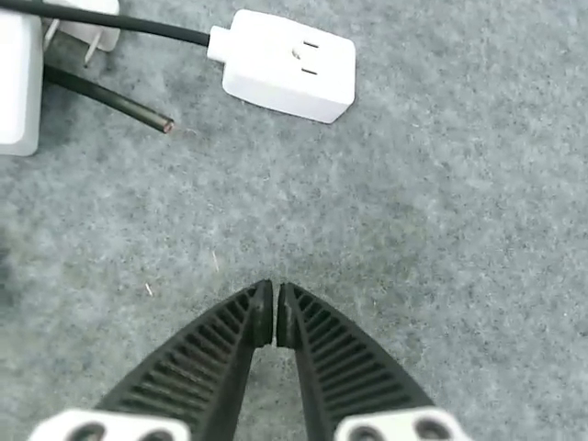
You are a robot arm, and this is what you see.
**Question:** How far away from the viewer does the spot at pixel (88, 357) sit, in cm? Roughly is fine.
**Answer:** Maybe 13 cm.

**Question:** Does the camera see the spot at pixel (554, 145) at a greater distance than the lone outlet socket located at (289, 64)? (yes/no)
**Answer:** yes

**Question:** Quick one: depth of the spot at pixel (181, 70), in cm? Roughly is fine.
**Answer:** About 16 cm.

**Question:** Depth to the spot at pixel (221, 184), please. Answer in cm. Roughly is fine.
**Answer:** Depth: 16 cm.

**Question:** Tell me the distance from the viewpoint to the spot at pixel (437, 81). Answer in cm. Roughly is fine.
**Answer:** Roughly 20 cm from the viewpoint.

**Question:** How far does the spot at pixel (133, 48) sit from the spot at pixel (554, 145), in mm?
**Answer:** My estimate is 210 mm.

